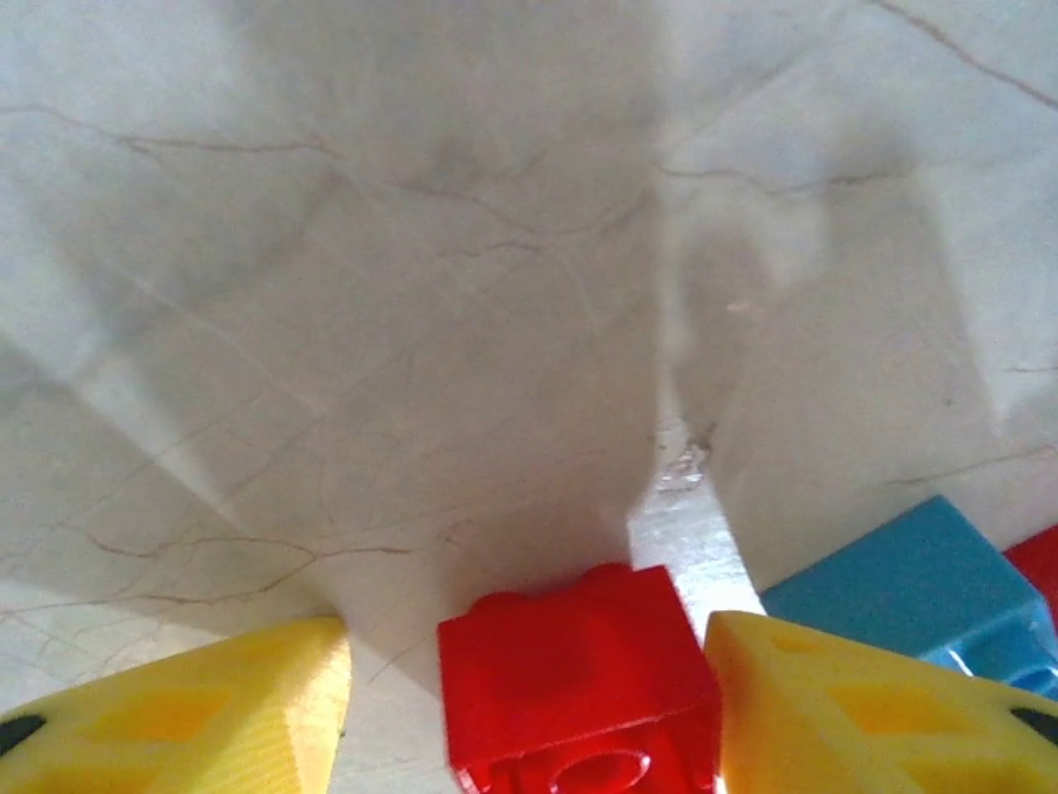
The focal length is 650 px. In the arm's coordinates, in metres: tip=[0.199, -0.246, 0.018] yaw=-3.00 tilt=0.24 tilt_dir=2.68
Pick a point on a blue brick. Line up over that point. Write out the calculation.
Blue brick: at (918, 586)
Going straight down, the gripper lands at: (525, 644)
Offset right in the picture ≈ 0.055 m
Offset up in the picture ≈ 0.008 m
Picture right, in the arm's axes = (cos(yaw), sin(yaw)) = (cos(-3.00), sin(-3.00)) = (-0.990, -0.141)
Picture up, in the arm's axes = (-sin(yaw), cos(yaw)) = (0.141, -0.990)
Move = offset right × picture right + offset up × picture up = 0.055 × (-0.990, -0.141) + 0.008 × (0.141, -0.990) = (-0.053, -0.016) m
Goal = tip + move = (0.199, -0.246) + (-0.053, -0.016) = (0.146, -0.262) m
Length of the move = √((-0.053)² + (-0.016)²) = 0.055 m
Lined up already (within 0.02 m)? 0.055 ≥ 0.02, so no
